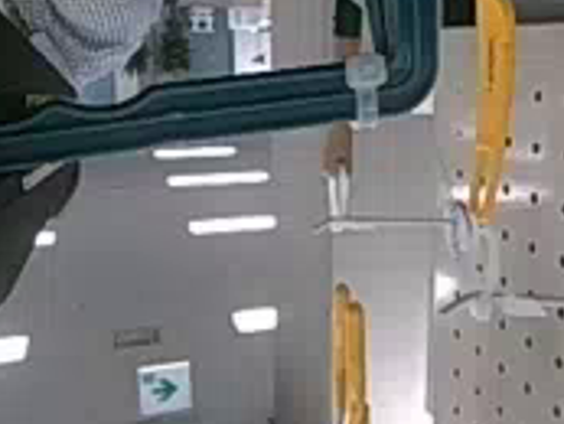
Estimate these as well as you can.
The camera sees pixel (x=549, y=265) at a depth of 0.39 m.
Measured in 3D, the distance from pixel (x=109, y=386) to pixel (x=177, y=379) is 0.31 m.
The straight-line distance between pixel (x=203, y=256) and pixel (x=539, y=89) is 3.61 m.
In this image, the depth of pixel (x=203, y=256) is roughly 3.93 m.
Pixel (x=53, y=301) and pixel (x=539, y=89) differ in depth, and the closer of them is pixel (x=539, y=89).
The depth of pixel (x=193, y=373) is 3.61 m.
